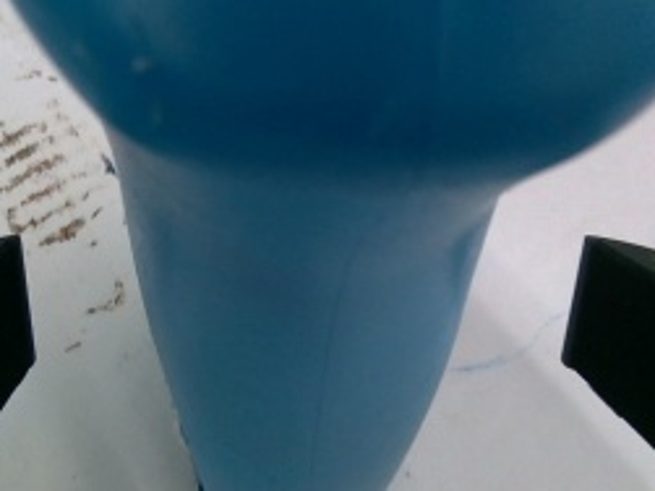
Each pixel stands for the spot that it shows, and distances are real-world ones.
Distance (point x=116, y=197, point x=604, y=299): 0.160 metres
measured depth of point x=515, y=369: 0.175 metres
point x=648, y=275 to point x=515, y=369 straight line: 0.095 metres
more distant of point x=56, y=346 / point x=604, y=299: Point x=56, y=346
